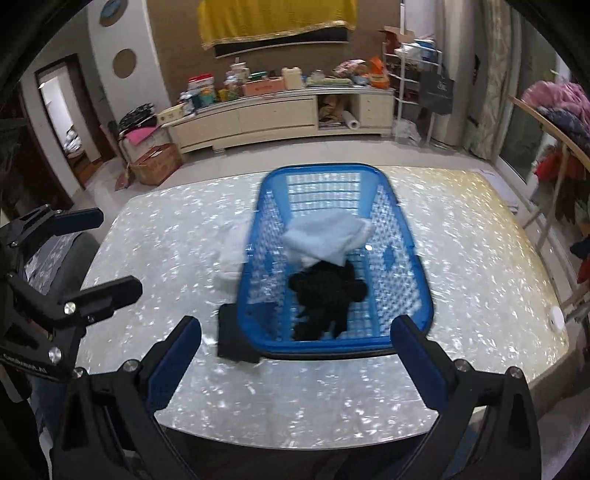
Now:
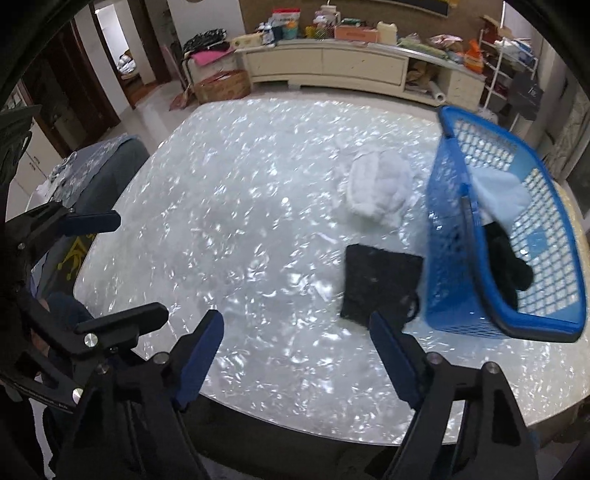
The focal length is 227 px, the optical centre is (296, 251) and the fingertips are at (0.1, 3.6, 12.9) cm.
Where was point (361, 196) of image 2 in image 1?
[228, 266]
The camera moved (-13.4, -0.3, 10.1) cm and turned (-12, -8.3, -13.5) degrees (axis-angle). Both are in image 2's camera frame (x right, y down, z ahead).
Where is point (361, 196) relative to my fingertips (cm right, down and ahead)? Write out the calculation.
Same point in image 1: (228, 266)
Lens distortion: too large to triangulate
Depth ≈ 26.9 cm
Right of the camera ≈ 8.2 cm
Down from the camera ≈ -6.9 cm
Offset = (right, down, depth) − fingertips = (8.2, -6.9, 26.9) − (0.1, 3.6, 12.9) = (8.1, -10.5, 14.0) cm
If I closed now, would that point be between the fingertips? no
